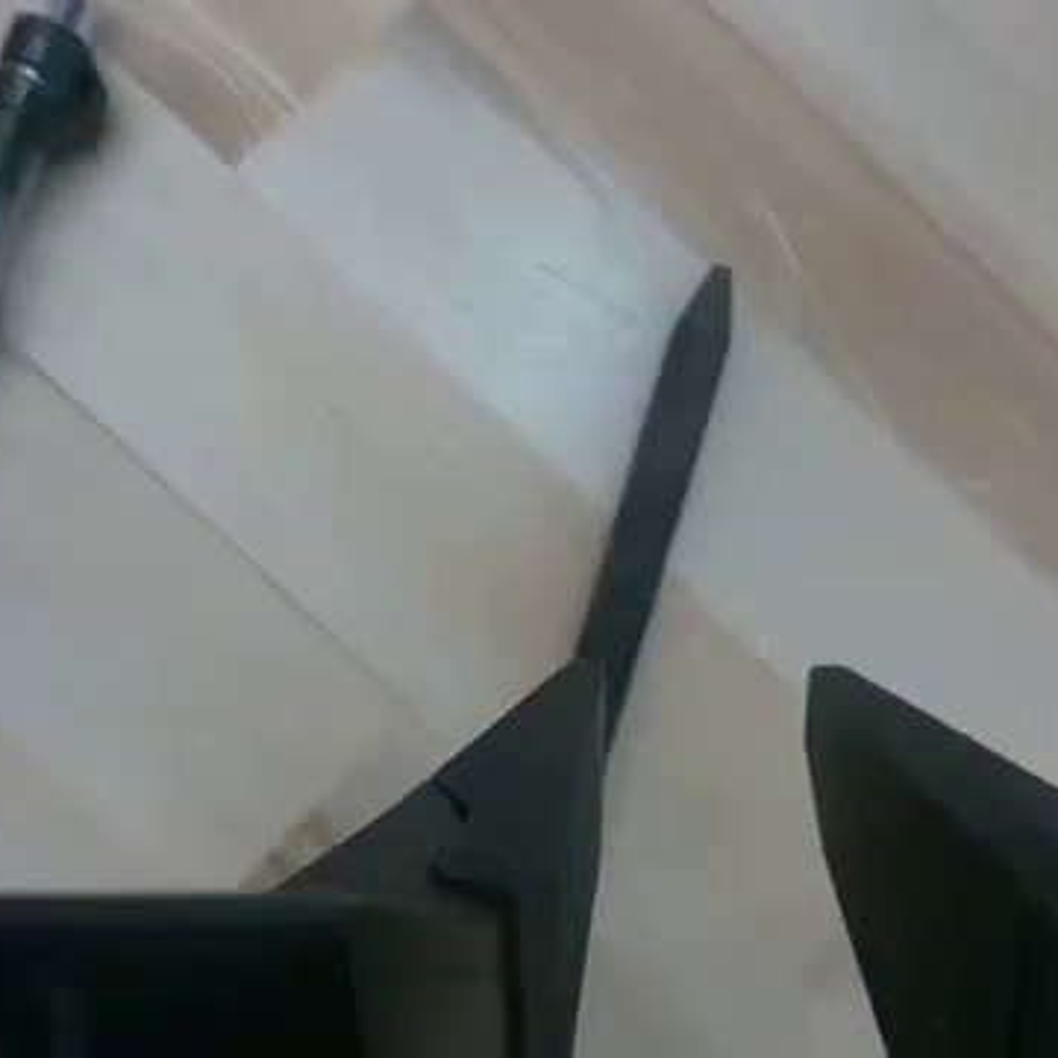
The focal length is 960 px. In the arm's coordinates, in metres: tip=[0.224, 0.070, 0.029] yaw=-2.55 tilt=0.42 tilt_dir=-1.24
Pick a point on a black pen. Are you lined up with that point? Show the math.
Black pen: at (659, 504)
Going straight down, the gripper lands at: (650, 660)
Gap right in the image ≈ 0.001 m
Gap up in the image ≈ 0.026 m
Image right, in the arm's axes = (cos(yaw), sin(yaw)) = (cos(-2.55), sin(-2.55)) = (-0.830, -0.558)
Image up, in the arm's axes = (-sin(yaw), cos(yaw)) = (0.558, -0.830)
Move = gap right · image right + gap up · image up = 0.001 · (-0.830, -0.558) + 0.026 · (0.558, -0.830) = (0.014, -0.022) m
Goal = tip + move = (0.224, 0.070) + (0.014, -0.022) = (0.238, 0.048) m
Length of the move = √(0.014² + (-0.022)²) = 0.026 m
Lined up (within 0.02 m)? 0.026 ≥ 0.02, so no
